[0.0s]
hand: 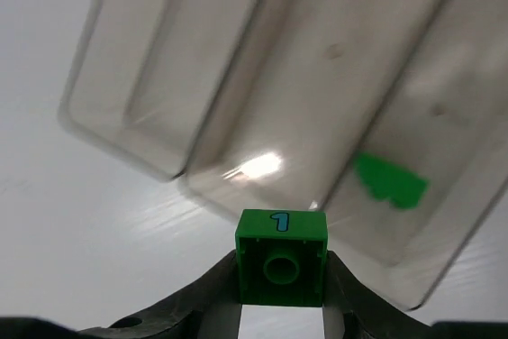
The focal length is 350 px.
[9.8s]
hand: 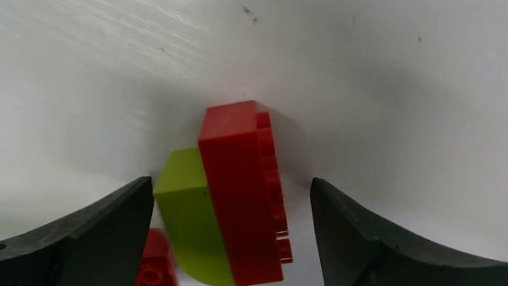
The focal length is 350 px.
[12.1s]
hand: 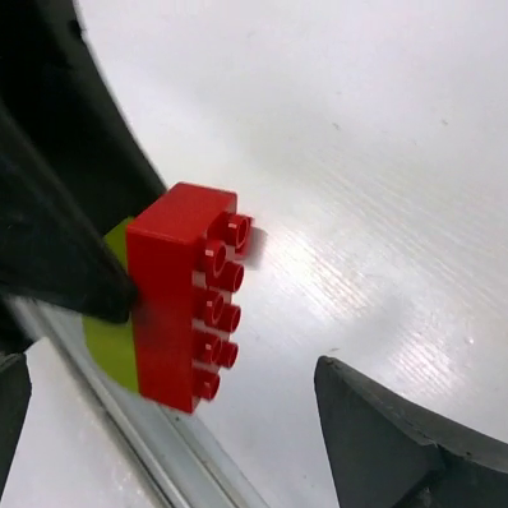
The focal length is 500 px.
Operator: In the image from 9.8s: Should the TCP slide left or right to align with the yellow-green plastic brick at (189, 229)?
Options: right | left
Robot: left
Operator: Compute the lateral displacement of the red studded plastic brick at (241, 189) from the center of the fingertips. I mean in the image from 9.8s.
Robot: 0.2 inches right.
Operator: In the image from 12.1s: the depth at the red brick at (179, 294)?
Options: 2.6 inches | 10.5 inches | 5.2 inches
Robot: 5.2 inches
